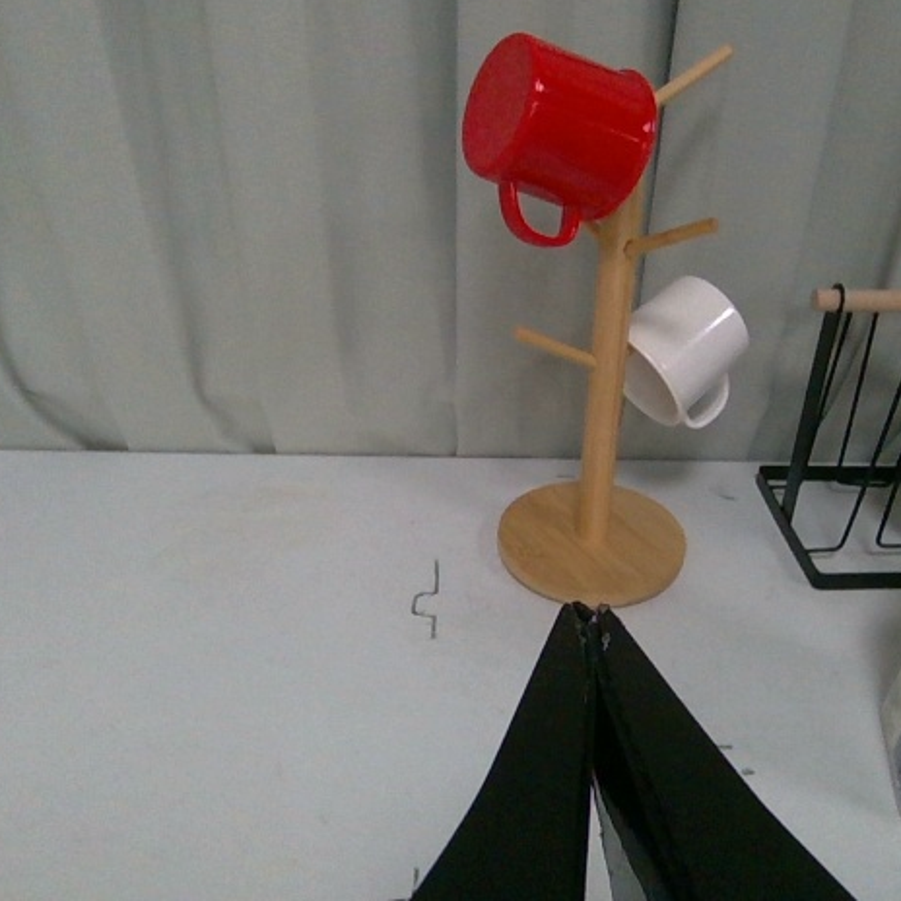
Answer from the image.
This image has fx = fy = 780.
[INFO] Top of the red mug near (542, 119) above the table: 30.3cm.
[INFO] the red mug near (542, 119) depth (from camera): 33.2cm.
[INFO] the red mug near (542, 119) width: 8.7cm.
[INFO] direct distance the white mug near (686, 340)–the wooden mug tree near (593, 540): 14.4cm.
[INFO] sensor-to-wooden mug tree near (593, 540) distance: 50.7cm.
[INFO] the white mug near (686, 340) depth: 44.7cm.
